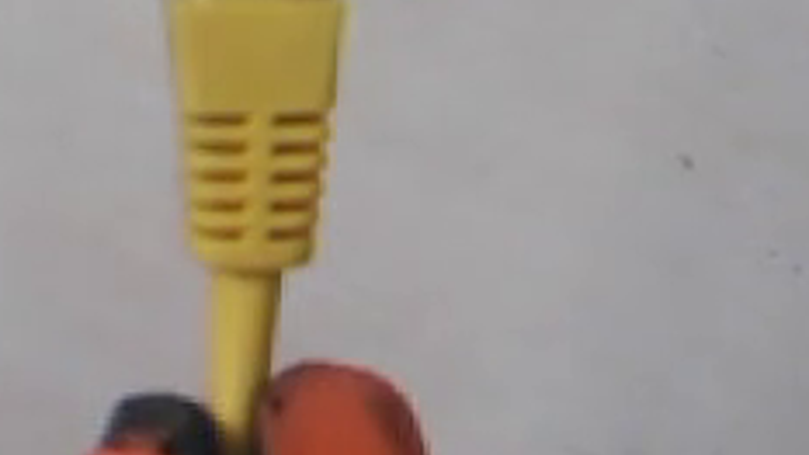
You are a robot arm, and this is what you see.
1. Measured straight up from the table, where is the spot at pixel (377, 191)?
0.000 m
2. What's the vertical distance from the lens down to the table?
0.211 m
